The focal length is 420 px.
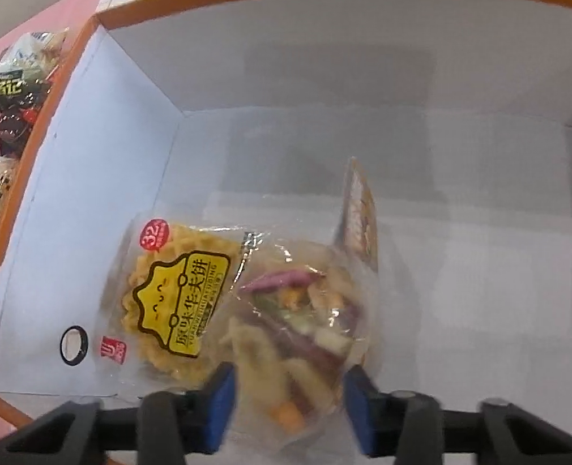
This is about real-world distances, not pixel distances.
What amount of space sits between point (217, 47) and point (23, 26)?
47.8cm

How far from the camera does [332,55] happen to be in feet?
0.685

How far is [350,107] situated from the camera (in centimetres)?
25.1

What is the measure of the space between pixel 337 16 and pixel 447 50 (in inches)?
2.19

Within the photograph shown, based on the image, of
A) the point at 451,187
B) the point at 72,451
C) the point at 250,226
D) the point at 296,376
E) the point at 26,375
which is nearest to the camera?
the point at 72,451

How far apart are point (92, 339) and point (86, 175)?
0.093 metres

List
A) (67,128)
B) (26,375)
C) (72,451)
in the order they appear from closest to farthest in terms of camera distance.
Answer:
(72,451) < (26,375) < (67,128)

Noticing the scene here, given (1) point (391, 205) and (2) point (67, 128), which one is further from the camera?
(1) point (391, 205)

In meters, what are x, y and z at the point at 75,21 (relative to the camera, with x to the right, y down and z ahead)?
(-0.248, -0.257, 0.417)

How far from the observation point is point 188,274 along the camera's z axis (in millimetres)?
218

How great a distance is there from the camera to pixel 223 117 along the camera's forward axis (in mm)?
282

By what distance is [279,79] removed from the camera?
0.781 feet

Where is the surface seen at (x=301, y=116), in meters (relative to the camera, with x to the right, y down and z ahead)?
(0.009, -0.073, 0.262)

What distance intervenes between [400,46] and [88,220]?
0.188m

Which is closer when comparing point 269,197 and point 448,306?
point 448,306

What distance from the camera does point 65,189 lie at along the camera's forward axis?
200 mm

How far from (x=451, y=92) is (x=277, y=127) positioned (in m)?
0.109

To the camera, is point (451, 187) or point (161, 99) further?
point (161, 99)

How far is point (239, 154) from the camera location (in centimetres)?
26.9

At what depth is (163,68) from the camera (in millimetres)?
242

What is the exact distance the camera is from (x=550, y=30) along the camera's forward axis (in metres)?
0.149

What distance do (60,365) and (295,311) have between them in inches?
5.59

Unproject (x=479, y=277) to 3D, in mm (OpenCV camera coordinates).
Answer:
(99, 22, 201)
